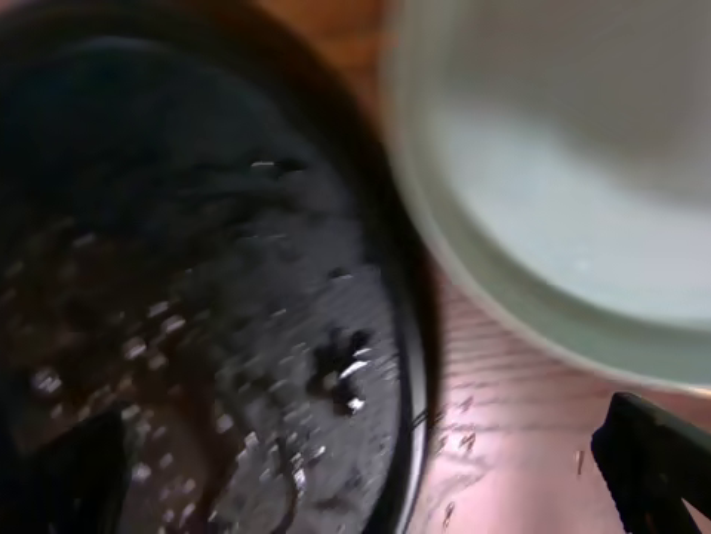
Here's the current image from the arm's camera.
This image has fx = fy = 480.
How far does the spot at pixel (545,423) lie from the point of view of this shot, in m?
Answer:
0.196 metres.
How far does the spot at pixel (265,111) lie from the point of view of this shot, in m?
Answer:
0.212 metres.
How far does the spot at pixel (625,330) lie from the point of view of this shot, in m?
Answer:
0.165 metres.
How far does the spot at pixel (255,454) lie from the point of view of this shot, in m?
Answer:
0.247 metres.
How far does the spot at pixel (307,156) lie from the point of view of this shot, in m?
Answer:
0.210 metres.
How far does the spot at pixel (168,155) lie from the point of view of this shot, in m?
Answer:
0.235 metres.
